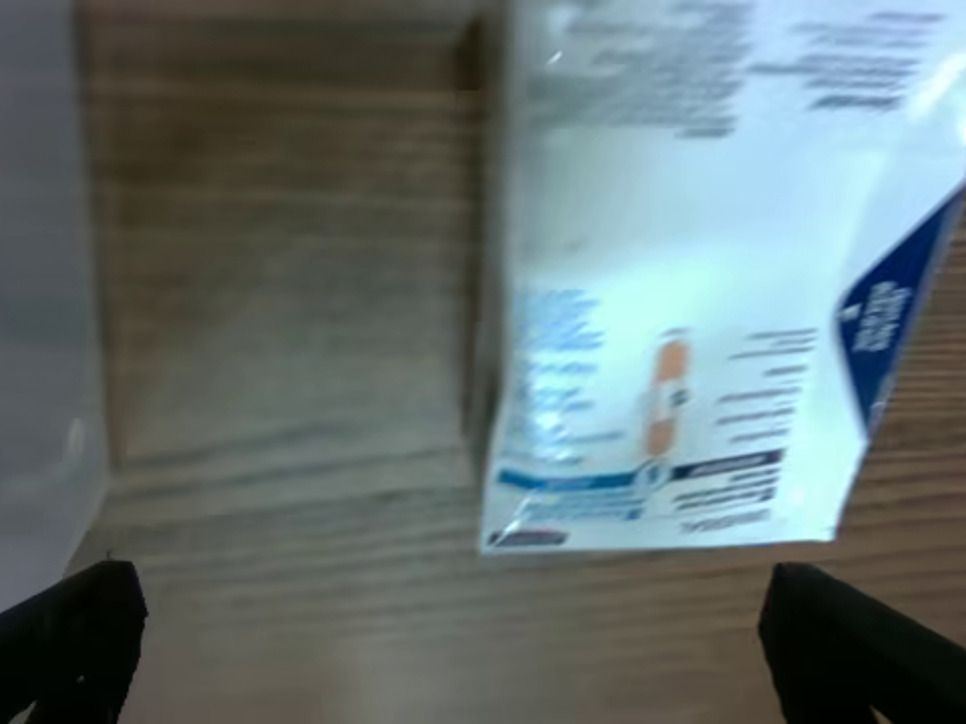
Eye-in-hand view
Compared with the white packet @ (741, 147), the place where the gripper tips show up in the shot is lower.
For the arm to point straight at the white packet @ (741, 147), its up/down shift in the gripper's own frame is 6 cm up.
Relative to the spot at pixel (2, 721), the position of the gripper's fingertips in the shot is higher.
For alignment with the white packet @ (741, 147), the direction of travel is right.
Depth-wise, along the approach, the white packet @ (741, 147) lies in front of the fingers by 4 cm.
